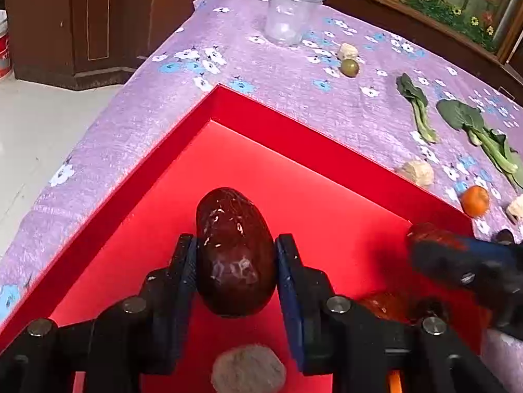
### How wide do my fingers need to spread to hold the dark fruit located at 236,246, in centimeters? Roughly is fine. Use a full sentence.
The breadth of the dark fruit located at 236,246 is about 3 cm.

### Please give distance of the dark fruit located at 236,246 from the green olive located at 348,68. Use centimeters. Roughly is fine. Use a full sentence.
Going straight from the dark fruit located at 236,246 to the green olive located at 348,68 covers 35 cm.

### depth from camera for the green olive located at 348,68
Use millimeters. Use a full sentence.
The z-distance from the camera to the green olive located at 348,68 is 388 mm.

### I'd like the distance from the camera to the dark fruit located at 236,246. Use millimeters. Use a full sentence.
The dark fruit located at 236,246 is at a depth of 105 mm.

